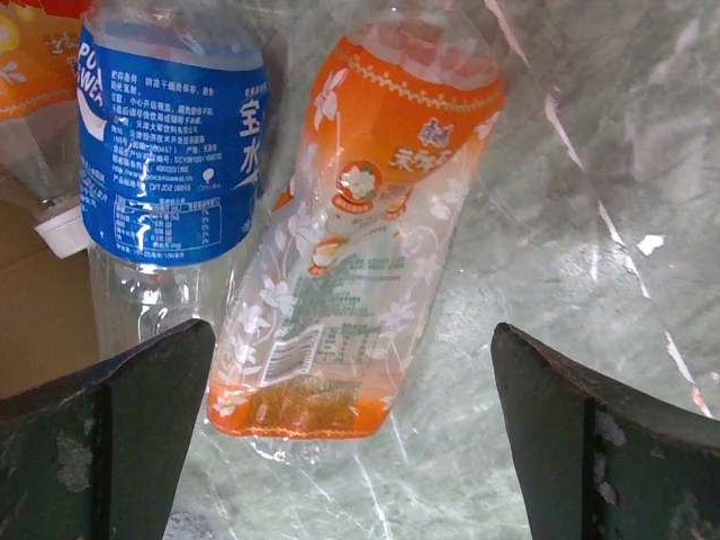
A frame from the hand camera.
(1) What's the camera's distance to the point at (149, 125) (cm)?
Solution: 14.5 cm.
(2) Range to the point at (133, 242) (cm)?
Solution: 16.5 cm.
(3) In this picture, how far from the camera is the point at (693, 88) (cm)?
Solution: 14.3 cm.
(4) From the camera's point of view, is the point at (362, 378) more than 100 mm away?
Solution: Yes.
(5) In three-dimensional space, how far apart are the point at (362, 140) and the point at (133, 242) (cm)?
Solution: 9.2 cm.
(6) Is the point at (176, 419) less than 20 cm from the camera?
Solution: Yes.
